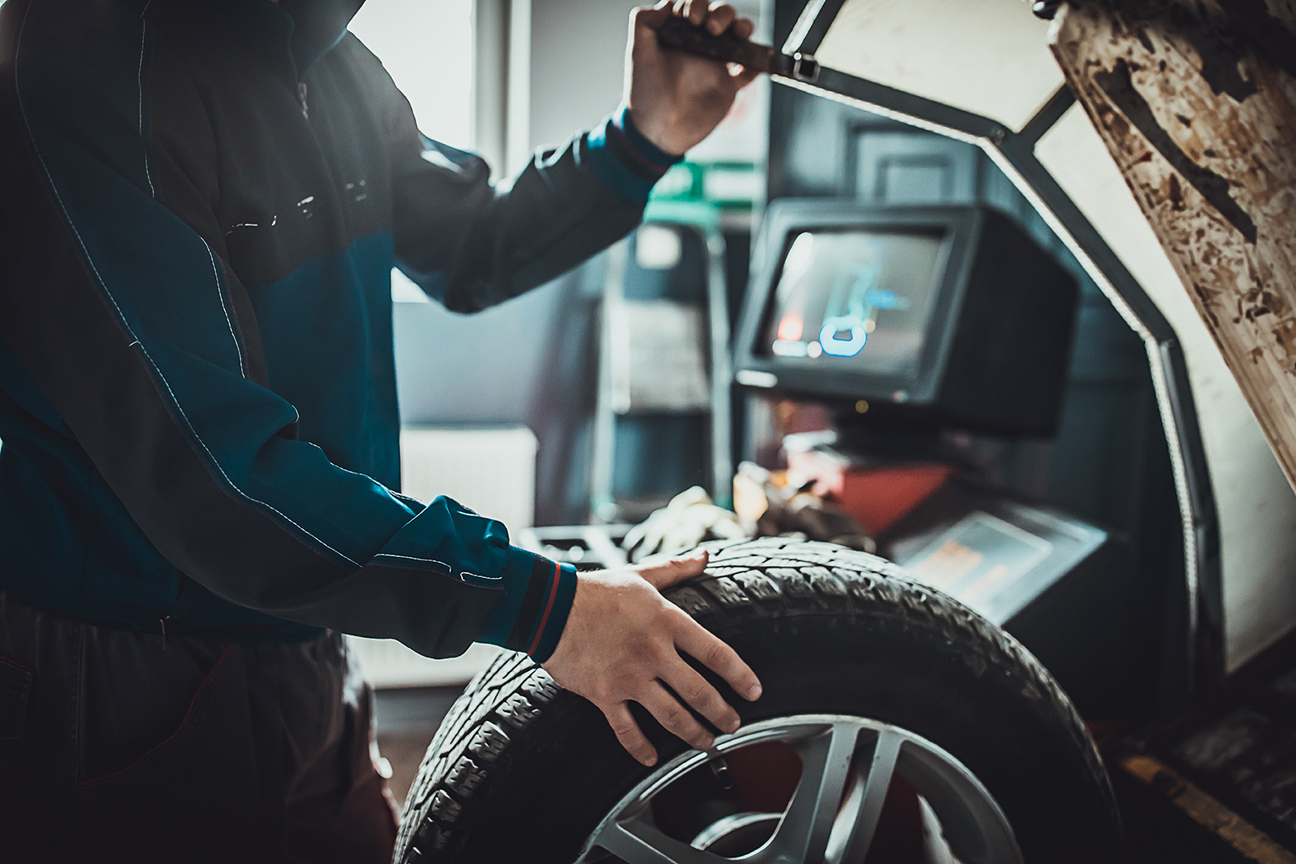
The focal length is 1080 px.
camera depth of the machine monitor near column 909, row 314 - 68.9 in
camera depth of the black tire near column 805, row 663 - 38.3 in
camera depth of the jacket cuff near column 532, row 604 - 35.1 in
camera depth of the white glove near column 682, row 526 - 63.6 in
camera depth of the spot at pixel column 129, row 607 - 40.7 in
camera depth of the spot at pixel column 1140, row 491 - 84.9 in
